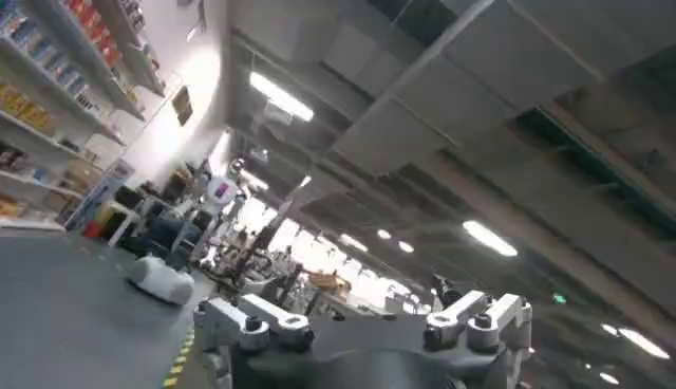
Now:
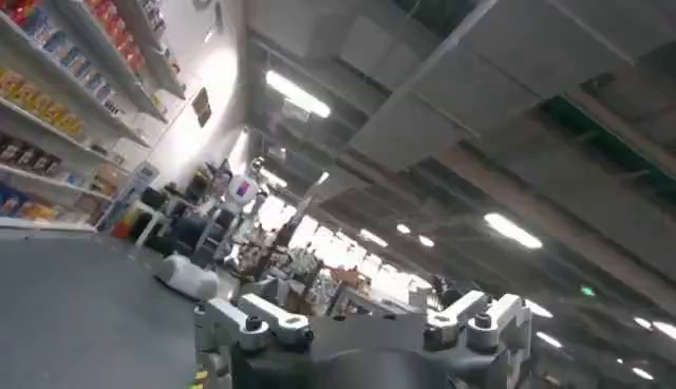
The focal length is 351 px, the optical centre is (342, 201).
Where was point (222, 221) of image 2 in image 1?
[199, 222]
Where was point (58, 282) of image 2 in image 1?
[18, 284]
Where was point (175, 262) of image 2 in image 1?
[149, 264]
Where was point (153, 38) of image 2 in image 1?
[131, 33]
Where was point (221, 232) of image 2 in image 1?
[198, 233]
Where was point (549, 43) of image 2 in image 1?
[527, 58]
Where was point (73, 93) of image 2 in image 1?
[42, 86]
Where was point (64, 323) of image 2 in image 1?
[22, 328]
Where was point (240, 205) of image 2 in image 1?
[218, 207]
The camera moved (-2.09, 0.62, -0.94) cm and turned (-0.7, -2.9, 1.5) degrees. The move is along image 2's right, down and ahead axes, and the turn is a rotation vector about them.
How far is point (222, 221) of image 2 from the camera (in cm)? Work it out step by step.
Same point in image 1: (199, 222)
Lens distortion: small
Without the rotation = (199, 222) rotated by (0.7, 2.9, -1.5) degrees = (220, 221)
Parallax in x = 220 − 222 = -2 px, too small to triangulate
Depth ≈ 403.1 cm
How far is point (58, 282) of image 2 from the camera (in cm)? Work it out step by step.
Same point in image 1: (18, 284)
Lens distortion: small
Without the rotation = (18, 284) rotated by (0.7, 2.9, -1.5) degrees = (52, 284)
Parallax in x = 52 − 58 = -6 px, too small to triangulate
Depth ≈ 216.3 cm
